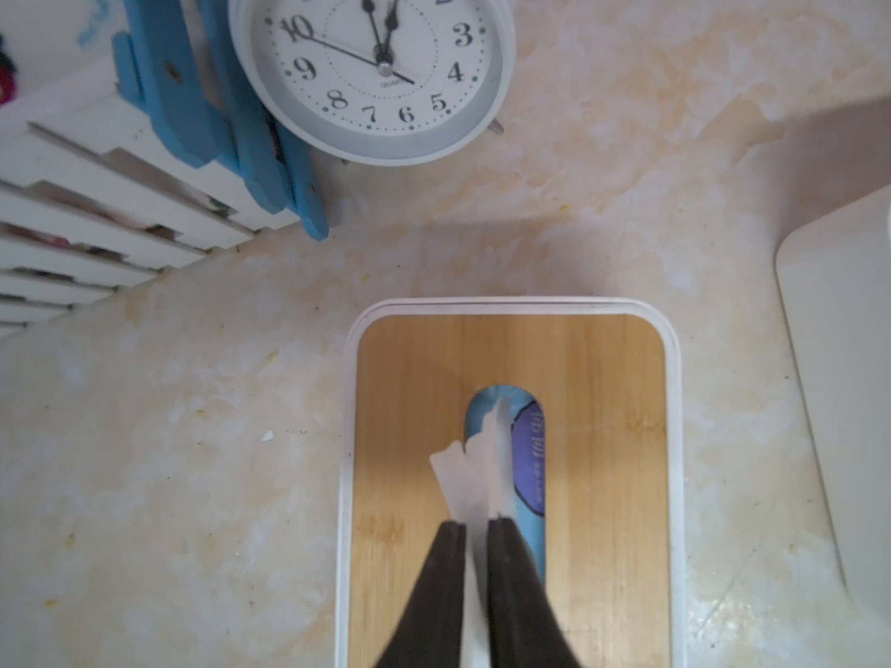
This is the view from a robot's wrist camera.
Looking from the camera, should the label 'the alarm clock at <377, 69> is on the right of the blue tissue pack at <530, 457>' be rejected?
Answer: Yes
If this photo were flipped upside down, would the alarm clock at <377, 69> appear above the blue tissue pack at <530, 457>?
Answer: No
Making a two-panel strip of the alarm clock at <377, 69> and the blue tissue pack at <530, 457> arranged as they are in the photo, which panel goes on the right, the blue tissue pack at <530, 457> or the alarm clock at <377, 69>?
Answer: The blue tissue pack
